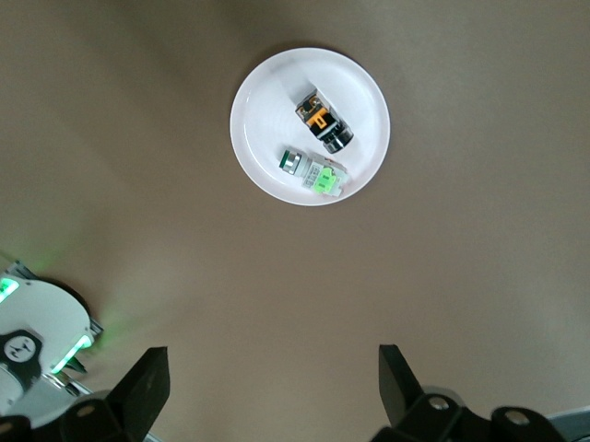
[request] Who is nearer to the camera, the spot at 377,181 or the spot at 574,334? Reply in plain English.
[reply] Of the two, the spot at 377,181 and the spot at 574,334, the one nearest the camera is the spot at 377,181.
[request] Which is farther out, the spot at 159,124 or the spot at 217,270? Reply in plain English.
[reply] As for the spot at 159,124 and the spot at 217,270, the farther away is the spot at 217,270.
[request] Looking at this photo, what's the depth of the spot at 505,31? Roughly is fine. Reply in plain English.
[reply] In this image, the depth of the spot at 505,31 is roughly 350 millimetres.
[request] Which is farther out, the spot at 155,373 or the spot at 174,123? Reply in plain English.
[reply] Of the spot at 155,373 and the spot at 174,123, the camera is farther from the spot at 174,123.
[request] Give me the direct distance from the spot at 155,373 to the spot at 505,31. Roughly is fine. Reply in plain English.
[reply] The distance separating the spot at 155,373 and the spot at 505,31 is roughly 419 millimetres.
